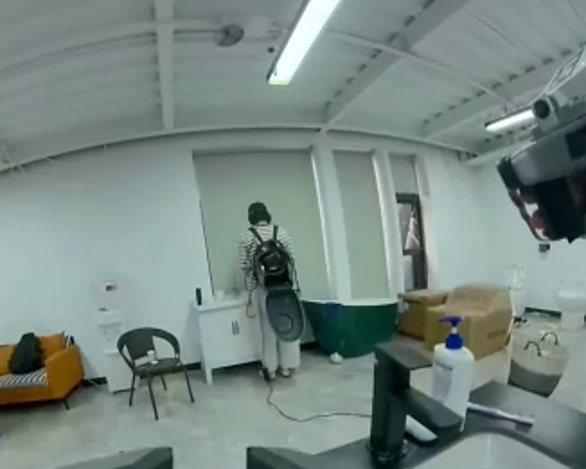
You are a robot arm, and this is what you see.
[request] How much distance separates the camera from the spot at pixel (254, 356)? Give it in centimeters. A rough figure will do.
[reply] 237 centimeters.
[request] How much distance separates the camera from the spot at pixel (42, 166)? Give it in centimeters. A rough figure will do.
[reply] 218 centimeters.
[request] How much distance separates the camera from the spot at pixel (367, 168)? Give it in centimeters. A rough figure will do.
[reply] 402 centimeters.
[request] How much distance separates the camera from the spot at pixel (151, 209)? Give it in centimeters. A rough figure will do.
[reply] 261 centimeters.
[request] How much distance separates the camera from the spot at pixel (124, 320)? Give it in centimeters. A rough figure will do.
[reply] 227 centimeters.
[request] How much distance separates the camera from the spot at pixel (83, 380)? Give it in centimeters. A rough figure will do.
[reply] 194 centimeters.
